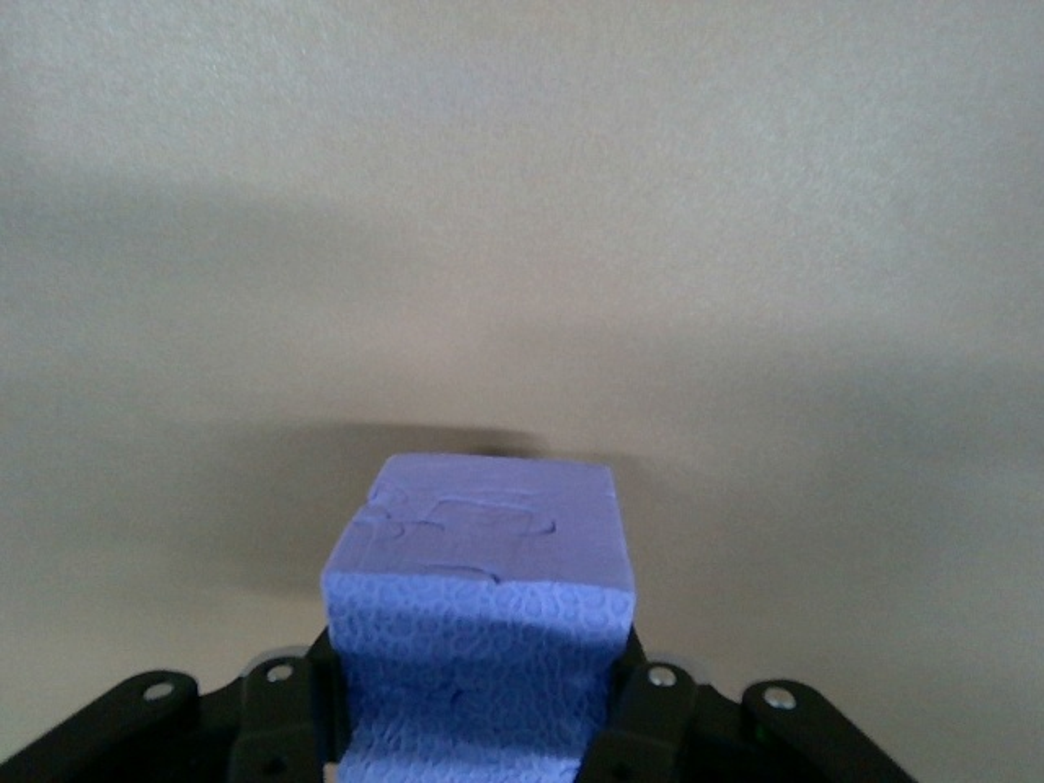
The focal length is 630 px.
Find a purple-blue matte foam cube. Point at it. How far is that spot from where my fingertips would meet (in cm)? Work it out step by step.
Where the fingertips would meet: at (487, 637), depth ≈ 16.4 cm
Purple-blue matte foam cube: at (480, 579), depth ≈ 11.6 cm
Forward = object depth - fingertip depth = 11.6 - 16.4 = -4.8 cm
Right of the fingertips ≈ 0.2 cm
Down from the fingertips ≈ -2.9 cm
Total distance = √(forward² + right² + down²) = √((-4.8)² + 0.2² + (-2.9)²) = 5.6 cm
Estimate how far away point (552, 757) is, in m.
0.129
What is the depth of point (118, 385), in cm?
19.8
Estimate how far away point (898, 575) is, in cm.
22.4
